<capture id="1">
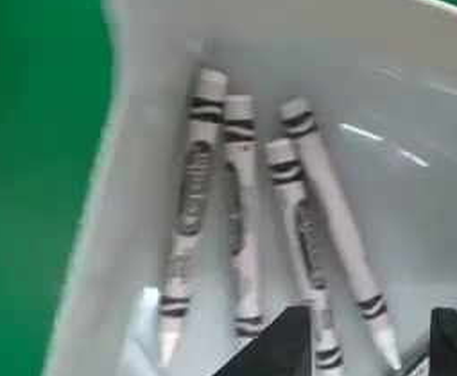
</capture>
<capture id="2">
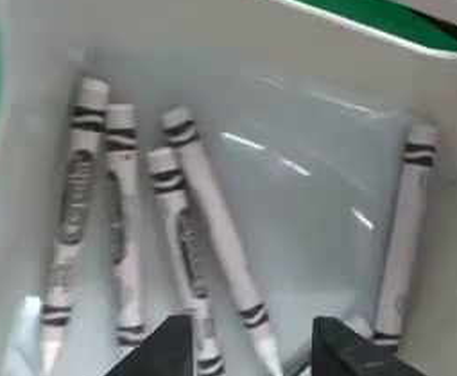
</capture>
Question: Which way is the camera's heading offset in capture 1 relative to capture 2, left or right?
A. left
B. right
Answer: A. left

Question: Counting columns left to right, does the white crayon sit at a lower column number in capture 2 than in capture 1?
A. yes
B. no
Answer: A. yes

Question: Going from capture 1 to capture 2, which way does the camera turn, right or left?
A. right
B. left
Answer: A. right

